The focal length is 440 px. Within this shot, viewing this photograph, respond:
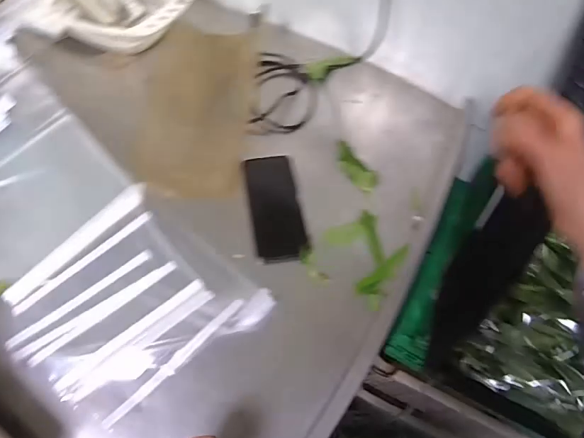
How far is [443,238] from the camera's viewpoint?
2.736 ft

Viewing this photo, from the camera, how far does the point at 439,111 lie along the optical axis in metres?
0.74

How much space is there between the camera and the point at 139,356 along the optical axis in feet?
1.70

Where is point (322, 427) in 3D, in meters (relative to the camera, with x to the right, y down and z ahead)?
(0.047, 0.251, 0.486)

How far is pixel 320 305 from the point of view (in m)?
0.58

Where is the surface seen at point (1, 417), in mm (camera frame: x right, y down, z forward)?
(-365, 276, 436)

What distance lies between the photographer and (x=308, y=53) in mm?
830

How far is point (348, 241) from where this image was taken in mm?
635

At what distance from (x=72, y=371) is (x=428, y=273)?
0.66m

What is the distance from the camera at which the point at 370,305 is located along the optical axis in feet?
1.95

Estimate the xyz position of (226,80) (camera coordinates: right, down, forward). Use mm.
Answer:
(-109, -239, 718)

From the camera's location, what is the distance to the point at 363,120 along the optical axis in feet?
2.59

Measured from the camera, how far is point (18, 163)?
61.2 centimetres
